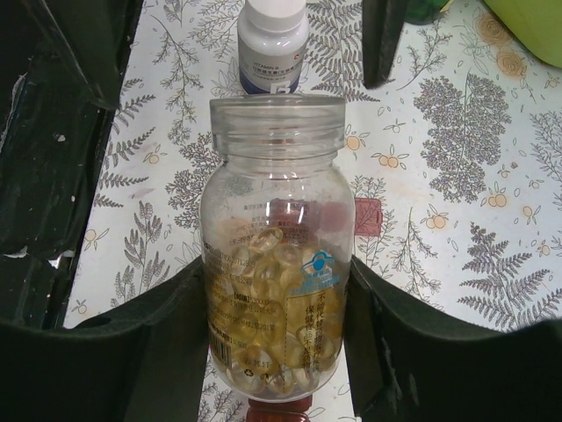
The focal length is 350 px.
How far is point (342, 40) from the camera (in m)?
0.32
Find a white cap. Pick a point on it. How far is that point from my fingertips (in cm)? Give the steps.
Where the fingertips would meet: at (278, 259), depth ≈ 14.9 cm
White cap: at (270, 15), depth ≈ 20.9 cm
Forward = object depth − fingertip depth = 20.9 − 14.9 = 6.0 cm
Right of the fingertips ≈ -0.6 cm
Down from the fingertips ≈ -14.1 cm
Total distance = √(forward² + right² + down²) = √(6.0² + (-0.6)² + (-14.1)²) = 15.3 cm
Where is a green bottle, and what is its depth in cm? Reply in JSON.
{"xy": [422, 15], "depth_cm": 31.5}
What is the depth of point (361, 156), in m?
0.28
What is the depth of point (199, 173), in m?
0.27
